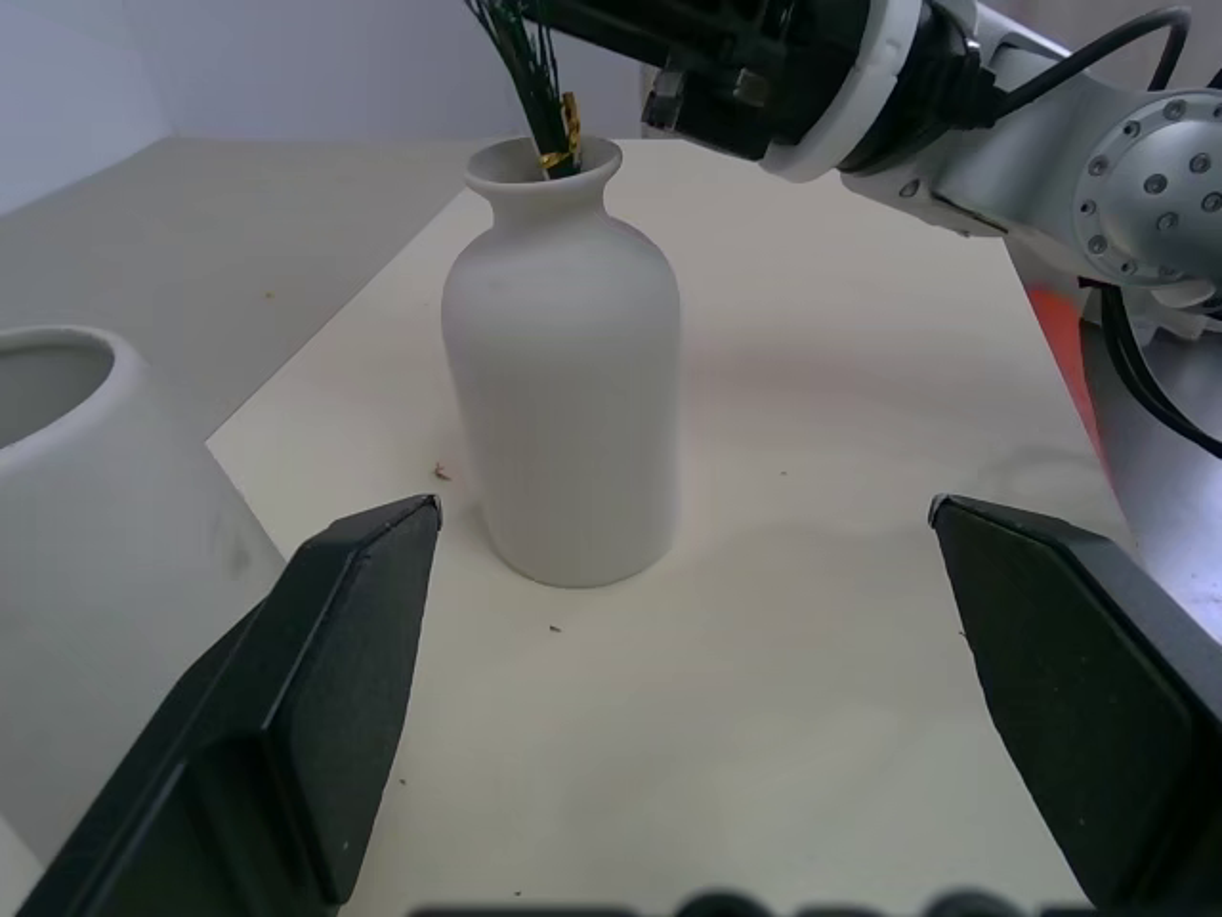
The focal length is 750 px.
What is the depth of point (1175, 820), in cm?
6.2
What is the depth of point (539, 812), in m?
0.203
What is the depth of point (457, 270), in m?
0.219
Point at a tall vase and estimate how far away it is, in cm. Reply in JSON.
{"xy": [86, 556], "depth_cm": 12.5}
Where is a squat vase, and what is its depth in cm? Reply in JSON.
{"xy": [564, 402], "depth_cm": 22.4}
